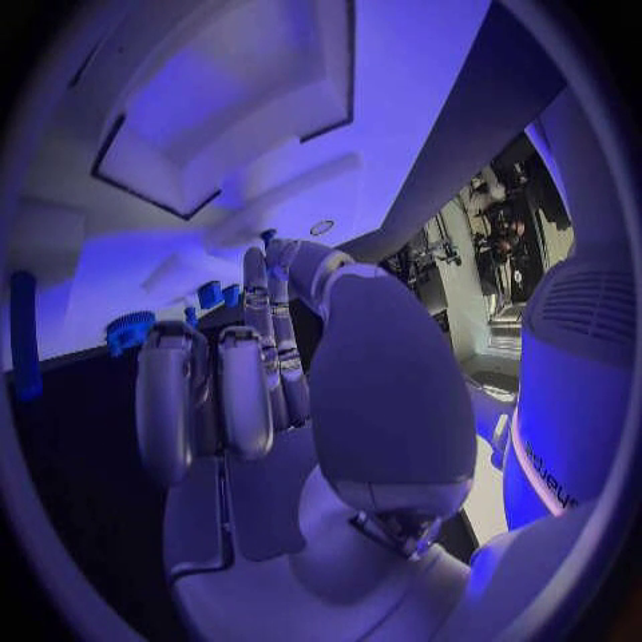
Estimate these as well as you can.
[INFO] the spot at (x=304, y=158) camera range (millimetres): 78
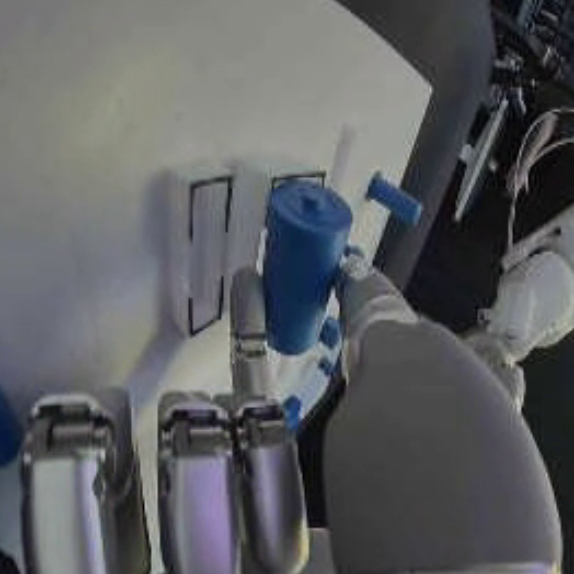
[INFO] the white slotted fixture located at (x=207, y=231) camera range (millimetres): 112
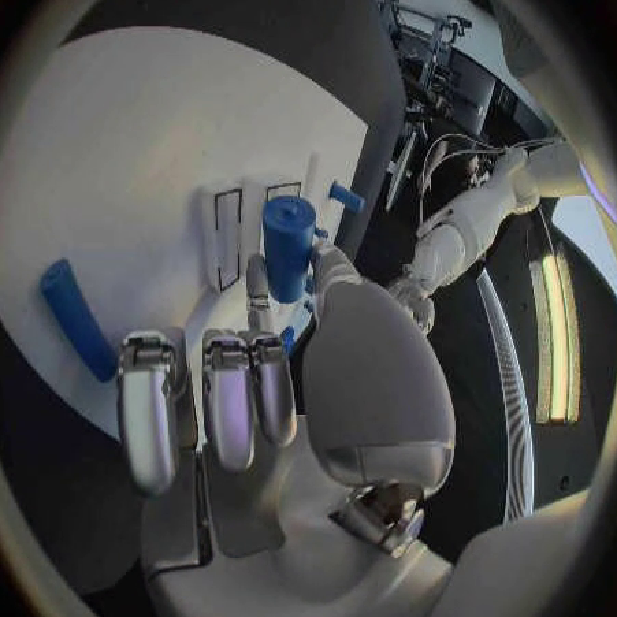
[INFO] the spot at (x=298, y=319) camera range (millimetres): 390
